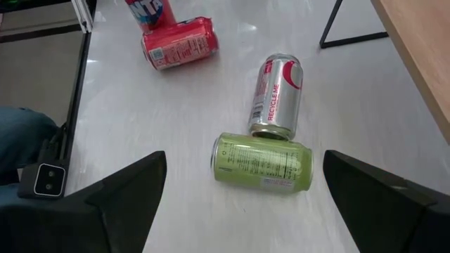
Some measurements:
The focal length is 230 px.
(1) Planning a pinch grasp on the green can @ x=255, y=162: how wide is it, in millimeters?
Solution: Approximately 62 millimeters.
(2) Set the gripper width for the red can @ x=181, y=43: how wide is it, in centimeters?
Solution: Approximately 5.8 centimeters.
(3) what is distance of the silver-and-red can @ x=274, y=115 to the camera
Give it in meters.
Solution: Approximately 0.291 meters.
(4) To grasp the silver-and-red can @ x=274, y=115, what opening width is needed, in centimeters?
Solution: Approximately 6.0 centimeters.
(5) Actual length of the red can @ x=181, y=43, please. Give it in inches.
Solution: Approximately 4.5 inches.
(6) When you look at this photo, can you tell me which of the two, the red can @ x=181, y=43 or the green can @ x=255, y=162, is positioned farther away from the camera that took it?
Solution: The red can.
